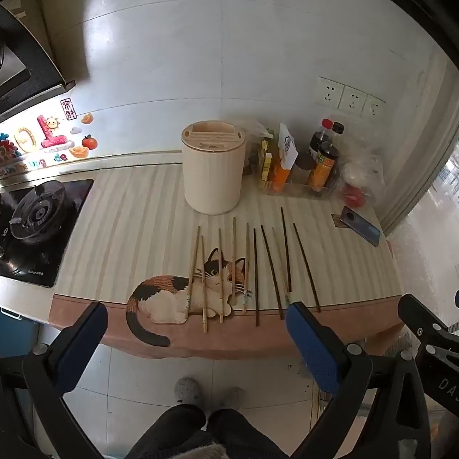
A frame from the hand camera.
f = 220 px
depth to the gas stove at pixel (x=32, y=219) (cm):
48.6
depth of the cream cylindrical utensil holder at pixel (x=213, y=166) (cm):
43.7
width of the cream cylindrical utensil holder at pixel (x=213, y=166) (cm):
14.5
